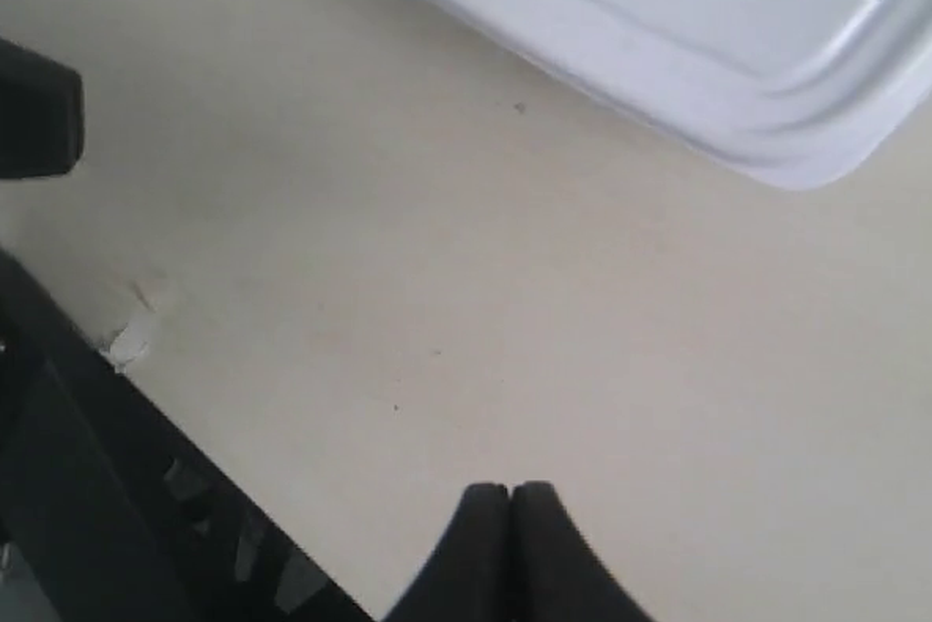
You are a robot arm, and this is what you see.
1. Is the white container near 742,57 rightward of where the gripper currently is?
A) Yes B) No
A)
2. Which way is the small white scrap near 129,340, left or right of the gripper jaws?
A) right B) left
B)
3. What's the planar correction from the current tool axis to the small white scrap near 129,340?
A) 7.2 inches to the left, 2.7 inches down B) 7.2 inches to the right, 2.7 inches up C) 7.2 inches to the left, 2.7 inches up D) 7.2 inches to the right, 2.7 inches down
A)
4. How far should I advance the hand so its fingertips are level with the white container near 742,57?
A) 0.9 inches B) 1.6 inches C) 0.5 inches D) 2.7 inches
D)
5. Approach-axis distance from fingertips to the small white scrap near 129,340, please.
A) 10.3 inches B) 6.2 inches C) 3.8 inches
A)
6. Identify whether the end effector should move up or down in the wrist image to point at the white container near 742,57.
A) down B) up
B)
